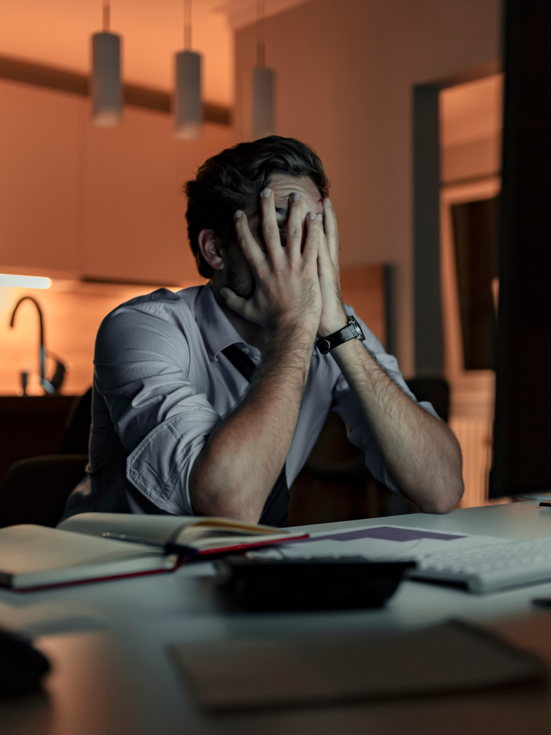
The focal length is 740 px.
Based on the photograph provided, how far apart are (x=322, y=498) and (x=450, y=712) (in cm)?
137

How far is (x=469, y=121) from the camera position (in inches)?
190

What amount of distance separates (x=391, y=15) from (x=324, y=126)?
1.97 feet

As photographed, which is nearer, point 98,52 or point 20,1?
point 98,52

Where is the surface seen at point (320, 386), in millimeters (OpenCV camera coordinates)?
(86, 37, 1430)

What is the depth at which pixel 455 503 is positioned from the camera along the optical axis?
115cm

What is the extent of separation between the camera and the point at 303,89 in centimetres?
382

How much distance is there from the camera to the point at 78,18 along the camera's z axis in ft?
13.3

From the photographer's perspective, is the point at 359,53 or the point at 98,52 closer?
the point at 98,52

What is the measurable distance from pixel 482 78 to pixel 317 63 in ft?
3.00

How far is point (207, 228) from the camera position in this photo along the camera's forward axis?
4.70ft

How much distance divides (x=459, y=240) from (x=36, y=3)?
9.67 feet

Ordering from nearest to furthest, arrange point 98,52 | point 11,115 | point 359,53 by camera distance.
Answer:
1. point 98,52
2. point 359,53
3. point 11,115

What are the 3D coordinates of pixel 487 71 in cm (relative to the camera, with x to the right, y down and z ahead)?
(89, -124, 311)

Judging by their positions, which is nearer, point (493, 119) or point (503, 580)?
point (503, 580)

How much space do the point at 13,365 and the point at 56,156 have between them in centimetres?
132

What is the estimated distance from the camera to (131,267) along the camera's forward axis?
193 inches

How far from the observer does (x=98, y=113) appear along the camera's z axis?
121 inches

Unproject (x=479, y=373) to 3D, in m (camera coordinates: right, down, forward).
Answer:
(1.35, 0.04, 4.90)

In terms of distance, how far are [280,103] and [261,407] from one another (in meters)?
3.25

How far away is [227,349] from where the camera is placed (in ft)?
4.33

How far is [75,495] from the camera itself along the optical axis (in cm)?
123

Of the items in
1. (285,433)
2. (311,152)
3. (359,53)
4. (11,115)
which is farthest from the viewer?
(11,115)
